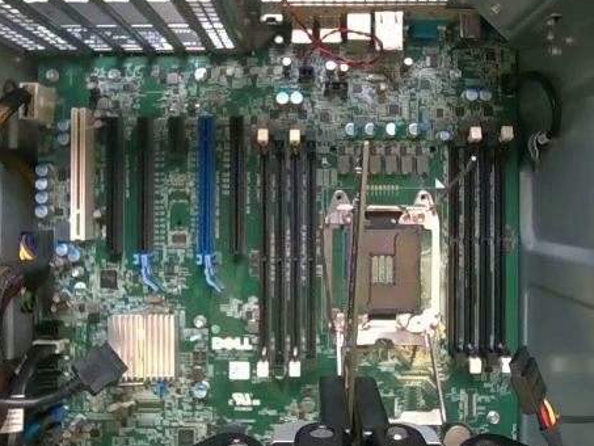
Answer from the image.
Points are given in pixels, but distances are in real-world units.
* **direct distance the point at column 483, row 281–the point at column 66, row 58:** 32 cm
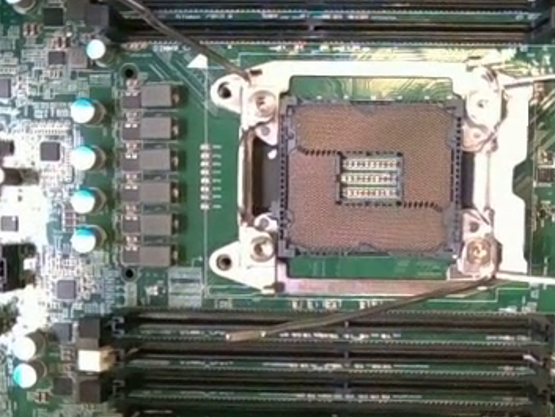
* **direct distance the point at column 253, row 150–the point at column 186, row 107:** 3 cm
